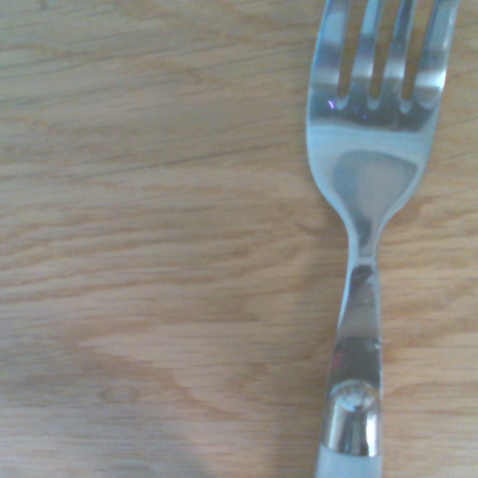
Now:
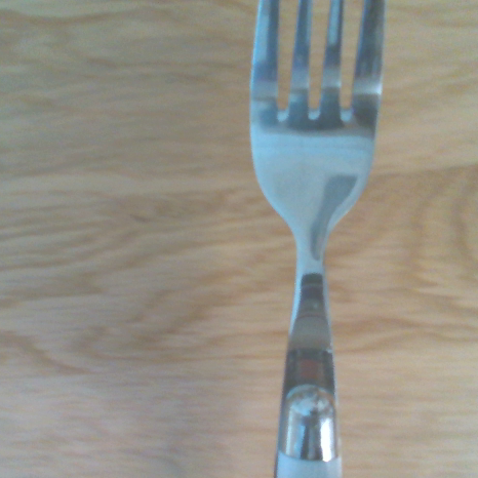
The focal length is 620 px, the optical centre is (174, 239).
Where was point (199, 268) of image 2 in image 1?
[382, 295]
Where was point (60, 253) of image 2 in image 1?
[205, 267]
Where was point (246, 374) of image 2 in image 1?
[431, 429]
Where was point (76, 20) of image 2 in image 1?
out of view
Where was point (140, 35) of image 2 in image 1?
out of view
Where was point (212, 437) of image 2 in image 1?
out of view
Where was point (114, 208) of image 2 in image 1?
[279, 215]
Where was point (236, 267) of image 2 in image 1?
[430, 297]
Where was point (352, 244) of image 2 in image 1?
out of view
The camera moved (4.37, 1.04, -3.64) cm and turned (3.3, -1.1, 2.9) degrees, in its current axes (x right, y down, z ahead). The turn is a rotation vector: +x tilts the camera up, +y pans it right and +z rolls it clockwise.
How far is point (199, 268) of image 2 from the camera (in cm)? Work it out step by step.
In image 1: (382, 295)
Lens distortion: small
Corrected for the turn = (382, 295) rotated by (-3.3, 1.1, -2.9) degrees = (400, 321)
Shift in x = 400 - 199 = 201 px
Pixels from centre = 400 - 174 = 226 px
Depth = (focal length * move right - pixels from centre * move ahead) / shift = (620 * 4.37 - 226 * (-3.64)) / 201 = (2709.4 - (-822.64)) / 201 = 3532.04 / 201 = 17.6 cm
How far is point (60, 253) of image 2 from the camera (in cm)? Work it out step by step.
In image 1: (205, 267)
Lens distortion: small
Corrected for the turn = (205, 267) rotated by (-3.3, 1.1, -2.9) degrees = (219, 301)
Shift in x = 219 - 60 = 159 px
Pixels from centre = 219 - 174 = 45 px
Depth = (focal length * move right - pixels from centre * move ahead) / shift = (620 * 4.37 - 45 * (-3.64)) / 159 = (2709.4 - (-163.8)) / 159 = 2873.2 / 159 = 18.1 cm
